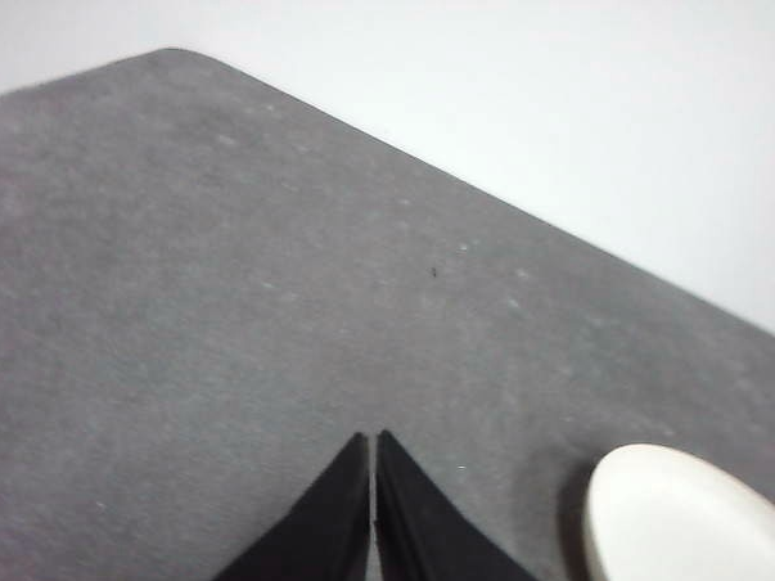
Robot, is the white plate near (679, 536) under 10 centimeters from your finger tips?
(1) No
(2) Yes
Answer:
1
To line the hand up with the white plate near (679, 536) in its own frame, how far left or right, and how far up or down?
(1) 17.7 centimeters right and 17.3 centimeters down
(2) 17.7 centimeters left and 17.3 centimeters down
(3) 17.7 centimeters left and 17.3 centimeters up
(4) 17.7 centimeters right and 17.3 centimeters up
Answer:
1
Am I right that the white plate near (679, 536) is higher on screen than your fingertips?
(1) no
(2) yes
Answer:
1
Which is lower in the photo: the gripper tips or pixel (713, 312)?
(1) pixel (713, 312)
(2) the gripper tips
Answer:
2
